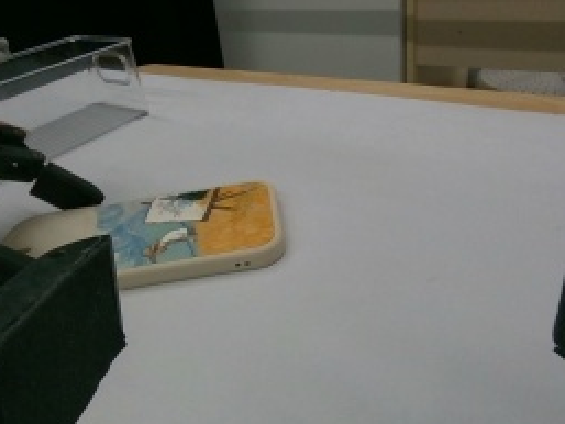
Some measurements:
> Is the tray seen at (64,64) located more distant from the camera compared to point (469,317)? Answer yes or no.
Yes
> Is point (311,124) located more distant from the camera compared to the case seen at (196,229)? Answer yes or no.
Yes
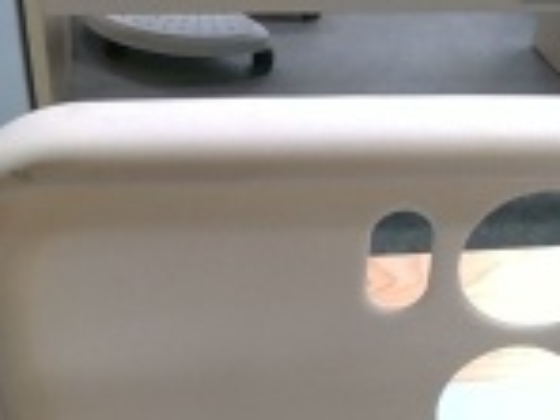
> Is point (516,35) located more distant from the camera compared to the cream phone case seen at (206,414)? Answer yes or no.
Yes
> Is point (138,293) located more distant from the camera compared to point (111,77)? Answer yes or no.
No
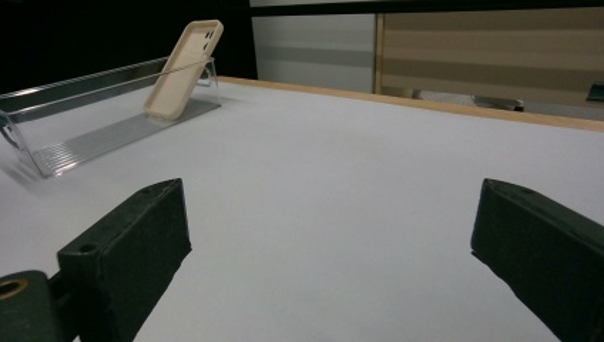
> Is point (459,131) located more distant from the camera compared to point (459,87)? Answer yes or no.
No
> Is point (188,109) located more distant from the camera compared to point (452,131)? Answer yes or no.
Yes
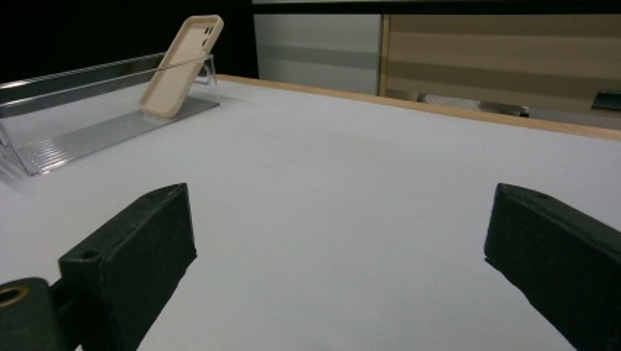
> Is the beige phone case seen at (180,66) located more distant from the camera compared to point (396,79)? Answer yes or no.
No
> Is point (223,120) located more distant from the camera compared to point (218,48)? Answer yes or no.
No
